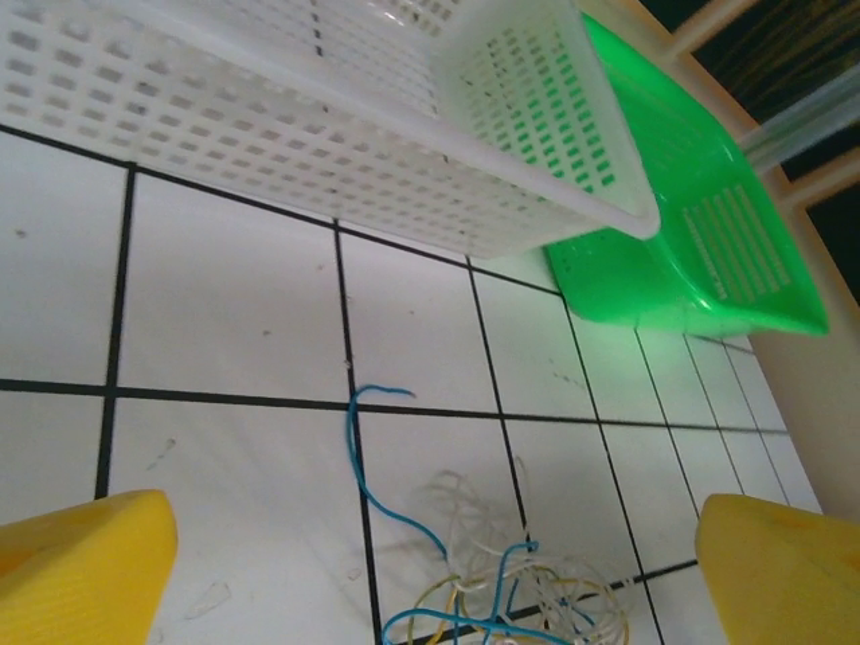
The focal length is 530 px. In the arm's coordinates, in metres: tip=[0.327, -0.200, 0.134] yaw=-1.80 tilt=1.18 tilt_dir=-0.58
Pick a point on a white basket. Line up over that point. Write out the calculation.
White basket: pixel (419, 120)
Where the gripper would land: (191, 590)
Offset right in the picture ≈ 0.006 m
Offset up in the picture ≈ 0.135 m
Picture right, in the arm's axes = (cos(yaw), sin(yaw)) = (cos(-1.80), sin(-1.80)) = (-0.227, -0.974)
Picture up, in the arm's axes = (-sin(yaw), cos(yaw)) = (0.974, -0.227)
Move = offset right × picture right + offset up × picture up = 0.006 × (-0.227, -0.974) + 0.135 × (0.974, -0.227) = (0.130, -0.036) m
Goal = tip + move = (0.327, -0.200) + (0.130, -0.036) = (0.457, -0.236) m
Length of the move = √(0.130² + (-0.036)²) = 0.135 m
Lined up to begin with (within 0.02 m)? 0.135 ≥ 0.02, so no
